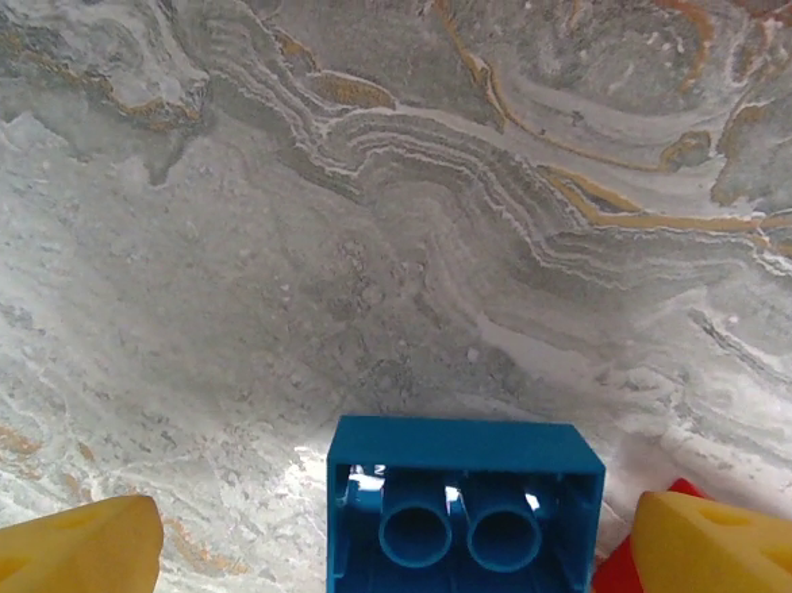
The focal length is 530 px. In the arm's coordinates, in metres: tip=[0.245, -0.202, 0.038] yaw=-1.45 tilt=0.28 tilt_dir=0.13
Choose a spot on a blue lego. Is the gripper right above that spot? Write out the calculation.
Blue lego: pixel (507, 547)
Spot straight below the gripper: (393, 521)
Error right in the image ≈ 0.020 m
Error up in the image ≈ -0.007 m
Image right, in the arm's axes = (cos(yaw), sin(yaw)) = (cos(-1.45), sin(-1.45)) = (0.121, -0.993)
Image up, in the arm's axes = (-sin(yaw), cos(yaw)) = (0.993, 0.121)
Move = error right · image right + error up · image up = 0.020 · (0.121, -0.993) + (-0.007) · (0.993, 0.121) = (-0.005, -0.021) m
New position = tip + move = (0.245, -0.202) + (-0.005, -0.021) = (0.240, -0.223) m
Length of the move = √((-0.005)² + (-0.021)²) = 0.022 m
Lined up (within 0.02 m)? 0.022 ≥ 0.02, so no
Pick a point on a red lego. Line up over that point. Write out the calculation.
Red lego: pixel (615, 580)
Spot straight below the gripper: (393, 521)
Error right in the image ≈ 0.048 m
Error up in the image ≈ -0.023 m
Image right, in the arm's axes = (cos(yaw), sin(yaw)) = (cos(-1.45), sin(-1.45)) = (0.121, -0.993)
Image up, in the arm's axes = (-sin(yaw), cos(yaw)) = (0.993, 0.121)
Move = error right · image right + error up · image up = 0.048 · (0.121, -0.993) + (-0.023) · (0.993, 0.121) = (-0.017, -0.050) m
New position = tip + move = (0.245, -0.202) + (-0.017, -0.050) = (0.228, -0.252) m
Length of the move = √((-0.017)² + (-0.050)²) = 0.053 m
Lined up before the move (within 0.02 m)? 0.053 ≥ 0.02, so no
